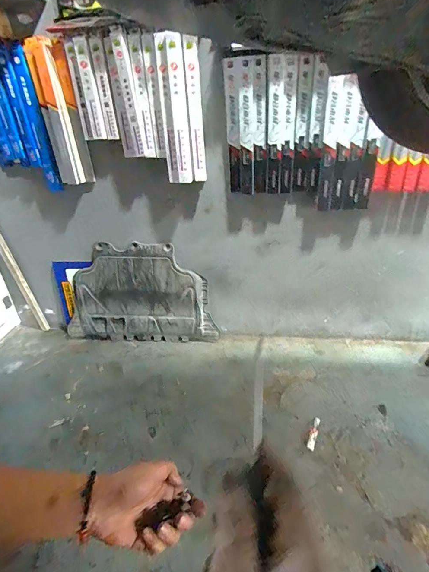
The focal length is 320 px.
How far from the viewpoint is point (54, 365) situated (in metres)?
2.122

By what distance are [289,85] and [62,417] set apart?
2.131 meters

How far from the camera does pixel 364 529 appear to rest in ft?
4.307

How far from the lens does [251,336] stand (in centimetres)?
237.8

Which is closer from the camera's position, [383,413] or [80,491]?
[80,491]

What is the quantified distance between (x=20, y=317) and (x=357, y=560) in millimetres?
2582

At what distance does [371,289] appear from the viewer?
2132 millimetres

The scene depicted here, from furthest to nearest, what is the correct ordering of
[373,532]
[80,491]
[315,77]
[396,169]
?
[396,169] → [315,77] → [373,532] → [80,491]

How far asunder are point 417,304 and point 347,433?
3.512 ft

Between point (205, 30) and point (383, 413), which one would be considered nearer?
point (205, 30)

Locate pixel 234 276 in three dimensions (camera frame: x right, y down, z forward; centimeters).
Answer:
(14.3, -6.9, 217.5)

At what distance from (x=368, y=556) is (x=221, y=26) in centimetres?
232.3

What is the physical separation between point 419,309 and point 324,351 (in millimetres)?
713

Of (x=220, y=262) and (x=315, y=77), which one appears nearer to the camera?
(x=315, y=77)

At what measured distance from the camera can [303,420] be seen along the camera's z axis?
5.761ft

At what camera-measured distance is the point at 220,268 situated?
6.917 feet

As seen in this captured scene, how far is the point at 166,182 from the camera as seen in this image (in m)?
1.834

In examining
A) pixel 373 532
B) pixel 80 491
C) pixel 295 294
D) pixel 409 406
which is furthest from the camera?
pixel 295 294

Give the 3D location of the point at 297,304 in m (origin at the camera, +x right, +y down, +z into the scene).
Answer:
(0.604, 0.126, 2.278)

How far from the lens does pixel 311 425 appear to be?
1.723 meters

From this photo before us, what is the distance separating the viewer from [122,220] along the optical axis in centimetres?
203.2

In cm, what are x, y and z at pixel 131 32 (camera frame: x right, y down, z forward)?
(-38.4, -117.7, 141.5)

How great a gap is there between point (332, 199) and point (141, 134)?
3.691 ft
